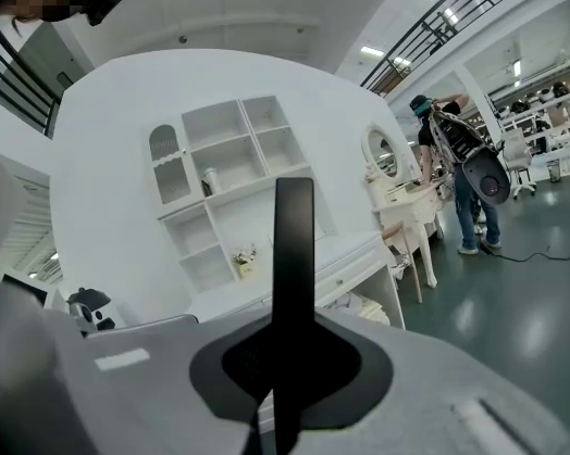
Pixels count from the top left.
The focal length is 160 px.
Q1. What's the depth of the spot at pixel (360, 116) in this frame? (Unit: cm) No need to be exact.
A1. 150 centimetres.

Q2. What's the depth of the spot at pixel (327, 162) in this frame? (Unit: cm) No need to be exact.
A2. 133 centimetres.

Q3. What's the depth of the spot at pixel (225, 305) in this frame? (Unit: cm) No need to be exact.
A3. 60 centimetres.

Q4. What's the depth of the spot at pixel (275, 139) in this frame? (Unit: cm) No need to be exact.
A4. 113 centimetres.

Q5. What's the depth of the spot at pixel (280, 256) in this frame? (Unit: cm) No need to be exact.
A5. 7 centimetres.

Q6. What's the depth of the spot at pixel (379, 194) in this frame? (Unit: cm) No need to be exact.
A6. 133 centimetres.

